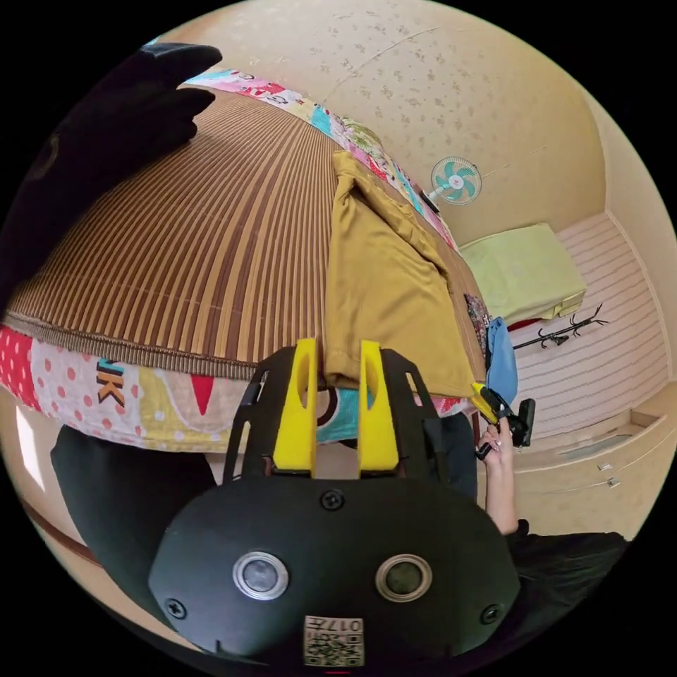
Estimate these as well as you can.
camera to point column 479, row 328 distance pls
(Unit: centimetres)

Approximately 102.1 centimetres

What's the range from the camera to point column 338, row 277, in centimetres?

Approximately 34.9 centimetres

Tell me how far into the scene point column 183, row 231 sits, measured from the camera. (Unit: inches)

Approximately 7.6 inches

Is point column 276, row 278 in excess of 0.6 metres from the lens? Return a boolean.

False

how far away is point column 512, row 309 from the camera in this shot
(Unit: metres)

Approximately 2.097 metres

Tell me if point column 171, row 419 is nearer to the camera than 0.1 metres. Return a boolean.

False

